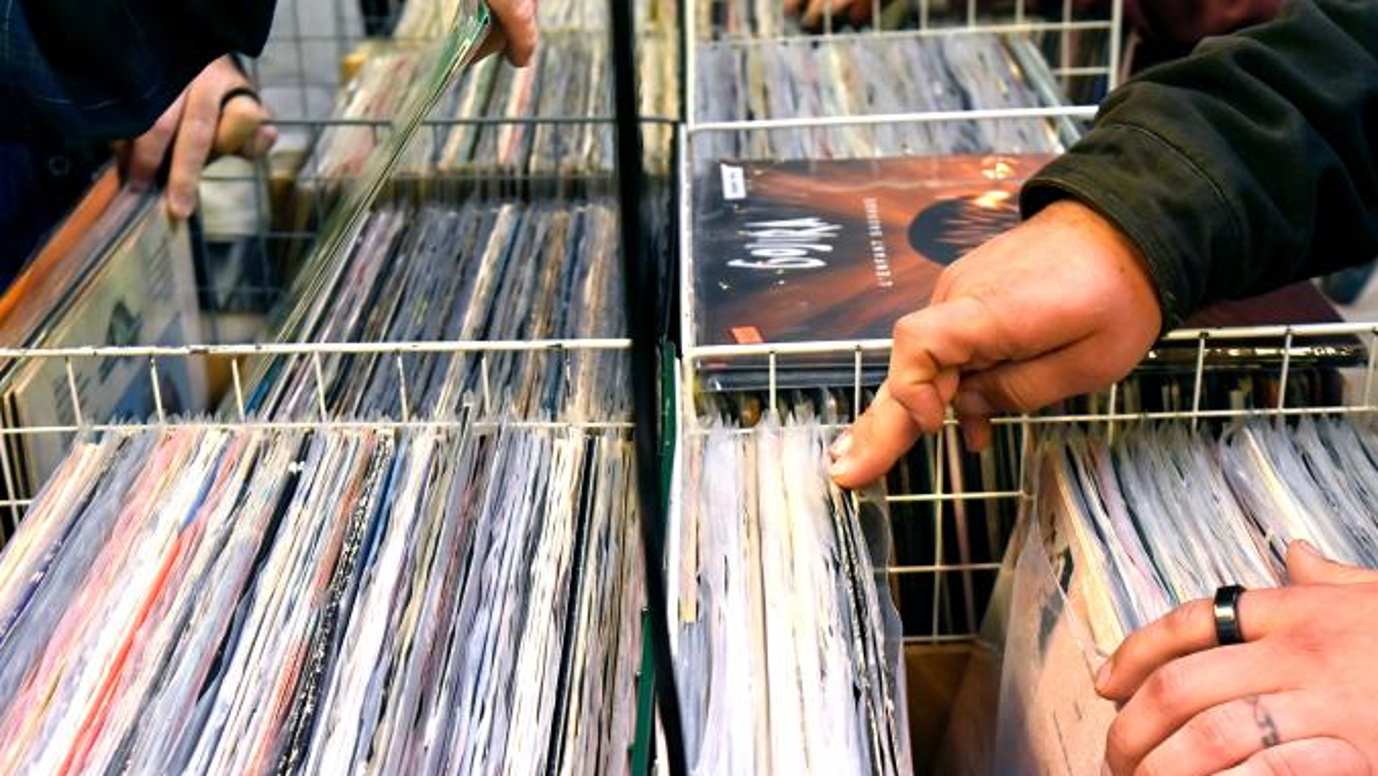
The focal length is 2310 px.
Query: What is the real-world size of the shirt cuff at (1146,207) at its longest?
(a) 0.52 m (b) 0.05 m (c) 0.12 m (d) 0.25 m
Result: c
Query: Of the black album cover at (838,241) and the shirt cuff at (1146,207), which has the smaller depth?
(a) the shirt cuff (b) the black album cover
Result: a
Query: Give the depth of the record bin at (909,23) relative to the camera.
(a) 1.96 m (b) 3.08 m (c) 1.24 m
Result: a
